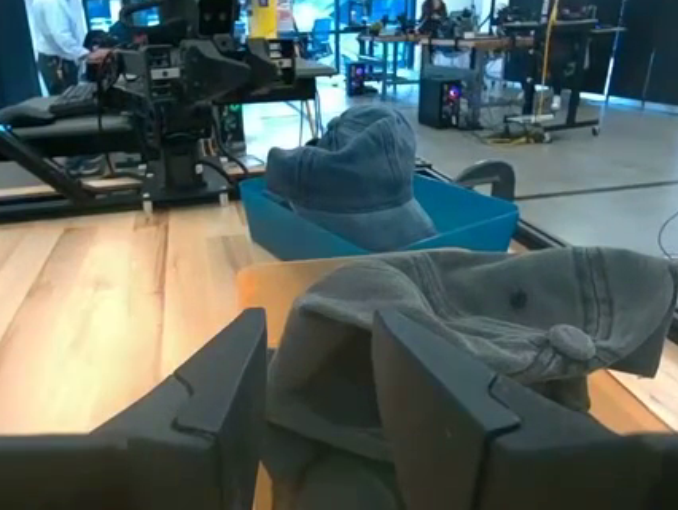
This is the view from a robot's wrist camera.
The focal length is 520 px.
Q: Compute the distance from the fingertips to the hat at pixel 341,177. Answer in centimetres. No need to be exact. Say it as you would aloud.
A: thirty-seven centimetres
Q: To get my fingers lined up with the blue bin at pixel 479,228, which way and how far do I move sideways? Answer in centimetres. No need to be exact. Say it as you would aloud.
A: right by seventeen centimetres
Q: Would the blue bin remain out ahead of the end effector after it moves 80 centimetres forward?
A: nope
